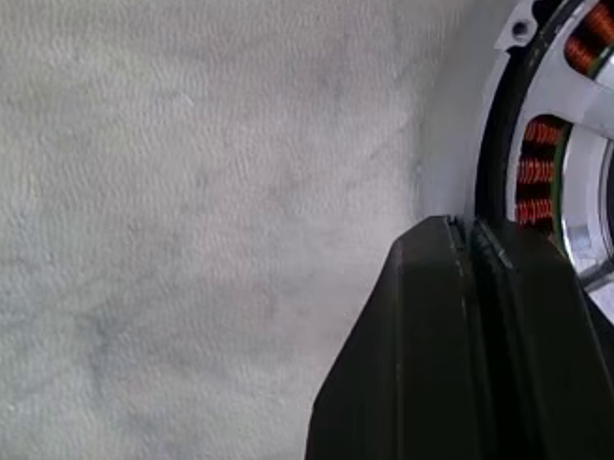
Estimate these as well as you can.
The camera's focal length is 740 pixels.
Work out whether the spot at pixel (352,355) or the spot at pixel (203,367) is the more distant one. The spot at pixel (203,367).
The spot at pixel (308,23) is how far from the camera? Roughly 107 millimeters.
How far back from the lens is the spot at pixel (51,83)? Roughly 100 millimeters.
